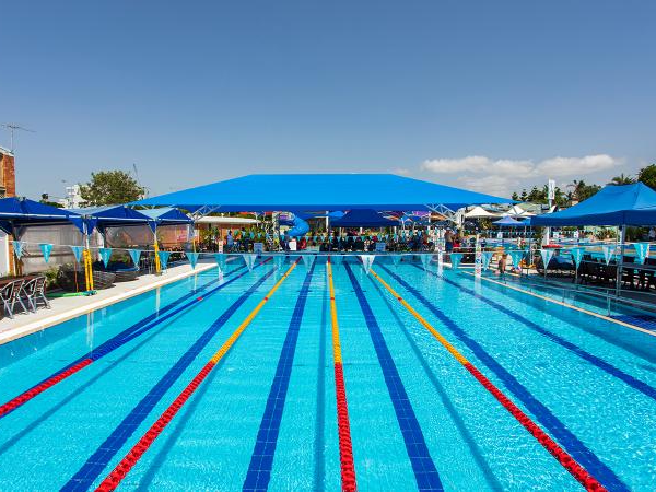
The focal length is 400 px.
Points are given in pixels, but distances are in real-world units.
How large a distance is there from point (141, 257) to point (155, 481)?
12.6 m

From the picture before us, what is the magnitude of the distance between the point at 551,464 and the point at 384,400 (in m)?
1.58

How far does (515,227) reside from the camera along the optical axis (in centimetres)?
3418

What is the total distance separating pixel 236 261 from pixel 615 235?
31.9 meters

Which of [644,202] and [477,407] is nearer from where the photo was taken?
[477,407]

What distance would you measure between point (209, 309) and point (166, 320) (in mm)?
1056

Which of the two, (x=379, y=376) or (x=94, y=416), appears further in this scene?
(x=379, y=376)

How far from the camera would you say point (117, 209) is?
10639 millimetres

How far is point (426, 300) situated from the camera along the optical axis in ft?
30.9

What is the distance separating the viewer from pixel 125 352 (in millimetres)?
5545

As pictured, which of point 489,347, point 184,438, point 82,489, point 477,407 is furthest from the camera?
point 489,347

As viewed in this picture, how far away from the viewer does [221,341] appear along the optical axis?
20.3ft

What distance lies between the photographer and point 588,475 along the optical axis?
307 cm

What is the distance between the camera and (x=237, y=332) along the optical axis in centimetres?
664

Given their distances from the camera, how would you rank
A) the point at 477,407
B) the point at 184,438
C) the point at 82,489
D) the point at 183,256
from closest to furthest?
the point at 82,489
the point at 184,438
the point at 477,407
the point at 183,256

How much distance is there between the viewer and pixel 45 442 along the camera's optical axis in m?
3.36

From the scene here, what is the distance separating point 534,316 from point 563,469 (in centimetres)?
509

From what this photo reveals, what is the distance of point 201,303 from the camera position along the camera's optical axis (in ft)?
29.0

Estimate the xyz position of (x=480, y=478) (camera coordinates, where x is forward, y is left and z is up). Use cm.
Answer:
(306, -114, -175)

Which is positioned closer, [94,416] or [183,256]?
[94,416]

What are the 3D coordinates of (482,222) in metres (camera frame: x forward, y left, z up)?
(41.28, -15.65, 2.37)

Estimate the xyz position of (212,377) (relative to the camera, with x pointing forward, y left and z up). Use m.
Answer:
(4.81, 1.40, -1.59)

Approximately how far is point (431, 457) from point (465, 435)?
1.59 ft
